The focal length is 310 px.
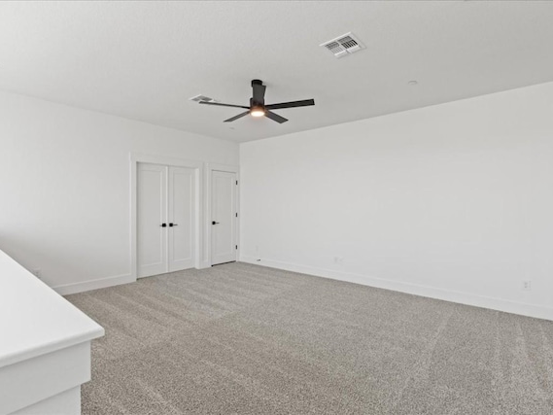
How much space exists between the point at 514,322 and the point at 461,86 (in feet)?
9.43

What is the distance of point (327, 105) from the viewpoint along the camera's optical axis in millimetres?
4462

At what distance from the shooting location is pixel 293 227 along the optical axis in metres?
6.23

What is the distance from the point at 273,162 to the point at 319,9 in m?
4.31

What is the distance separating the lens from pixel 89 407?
206 cm

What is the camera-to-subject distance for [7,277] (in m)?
1.26

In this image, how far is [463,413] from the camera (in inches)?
80.7

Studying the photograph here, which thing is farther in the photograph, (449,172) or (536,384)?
(449,172)

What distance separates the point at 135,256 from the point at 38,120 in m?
2.46

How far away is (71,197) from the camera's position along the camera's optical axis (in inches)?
180

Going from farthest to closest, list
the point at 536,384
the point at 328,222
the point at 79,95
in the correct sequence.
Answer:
the point at 328,222
the point at 79,95
the point at 536,384

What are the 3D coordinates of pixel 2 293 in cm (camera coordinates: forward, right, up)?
(102, -91, -29)

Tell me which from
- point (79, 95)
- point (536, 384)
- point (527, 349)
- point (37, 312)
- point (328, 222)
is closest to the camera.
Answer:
point (37, 312)

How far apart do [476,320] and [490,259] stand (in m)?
0.89

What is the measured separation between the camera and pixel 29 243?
13.7 ft

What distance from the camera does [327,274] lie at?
5.69 metres

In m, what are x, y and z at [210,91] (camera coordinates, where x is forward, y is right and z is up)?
(3.96, -0.85, 1.49)

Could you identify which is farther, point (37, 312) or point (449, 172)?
point (449, 172)

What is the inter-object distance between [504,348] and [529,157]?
232cm

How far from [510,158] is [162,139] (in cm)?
540

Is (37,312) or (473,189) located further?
(473,189)

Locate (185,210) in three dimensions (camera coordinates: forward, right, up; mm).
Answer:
(6153, -1826, -59)

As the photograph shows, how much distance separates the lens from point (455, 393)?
2.27 metres
